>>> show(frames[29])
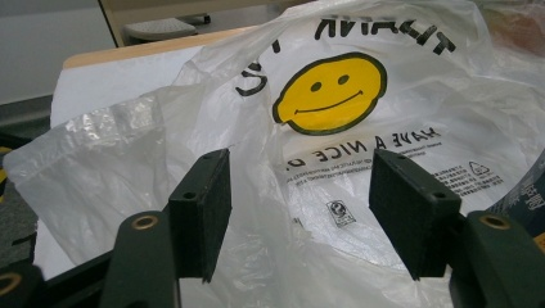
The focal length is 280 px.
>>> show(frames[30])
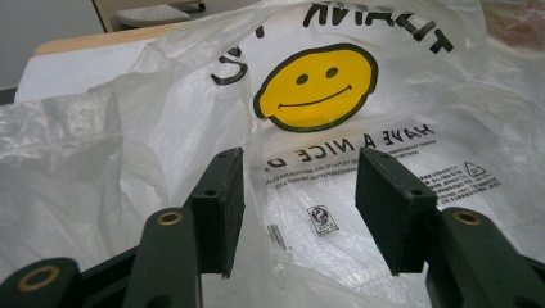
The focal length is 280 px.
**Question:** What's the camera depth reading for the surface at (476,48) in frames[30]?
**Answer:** The surface at (476,48) in frames[30] sits about 8.0 inches away.

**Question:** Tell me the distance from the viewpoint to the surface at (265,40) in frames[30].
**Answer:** 8.2 inches from the camera.

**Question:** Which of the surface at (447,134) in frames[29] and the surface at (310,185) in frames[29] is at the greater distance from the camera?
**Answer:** The surface at (447,134) in frames[29] is the more distant one.

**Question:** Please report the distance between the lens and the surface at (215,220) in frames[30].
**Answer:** 2.9 inches.

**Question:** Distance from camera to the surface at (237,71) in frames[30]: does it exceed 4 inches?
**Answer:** Yes

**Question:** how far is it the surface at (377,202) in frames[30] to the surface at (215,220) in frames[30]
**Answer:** Around 2.0 inches, point to point.

